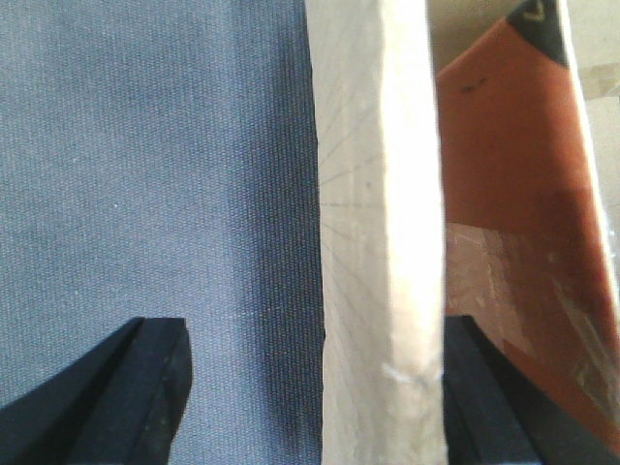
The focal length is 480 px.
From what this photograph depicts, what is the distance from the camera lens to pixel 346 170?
105mm

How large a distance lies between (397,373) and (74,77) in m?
0.23

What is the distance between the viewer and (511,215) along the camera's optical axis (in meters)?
0.15

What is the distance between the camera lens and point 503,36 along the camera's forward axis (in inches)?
5.06

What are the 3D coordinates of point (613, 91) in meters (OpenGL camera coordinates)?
(0.150, 0.057, -0.229)

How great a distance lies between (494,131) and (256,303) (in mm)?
147

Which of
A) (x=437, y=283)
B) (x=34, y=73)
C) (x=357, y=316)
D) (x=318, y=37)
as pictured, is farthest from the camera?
(x=34, y=73)

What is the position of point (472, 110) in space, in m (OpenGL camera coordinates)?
(0.059, 0.034, -0.162)

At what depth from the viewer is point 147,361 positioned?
95 millimetres

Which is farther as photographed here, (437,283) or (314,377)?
(314,377)

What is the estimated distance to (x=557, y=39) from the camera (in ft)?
0.35

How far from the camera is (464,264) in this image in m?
0.20

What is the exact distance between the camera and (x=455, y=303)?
20.7cm

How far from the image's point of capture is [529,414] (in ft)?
0.25

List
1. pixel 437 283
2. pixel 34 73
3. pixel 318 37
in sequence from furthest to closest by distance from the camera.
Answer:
pixel 34 73
pixel 318 37
pixel 437 283

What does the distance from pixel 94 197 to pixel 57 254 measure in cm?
3.4

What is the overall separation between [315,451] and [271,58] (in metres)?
0.20

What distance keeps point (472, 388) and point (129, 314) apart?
0.20 metres

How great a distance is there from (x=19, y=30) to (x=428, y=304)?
0.25m

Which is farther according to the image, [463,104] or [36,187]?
[36,187]

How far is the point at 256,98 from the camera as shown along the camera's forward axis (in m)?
0.25

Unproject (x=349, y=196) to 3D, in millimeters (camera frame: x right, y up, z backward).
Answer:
(11, 3, -103)

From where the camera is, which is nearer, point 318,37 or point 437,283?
point 437,283
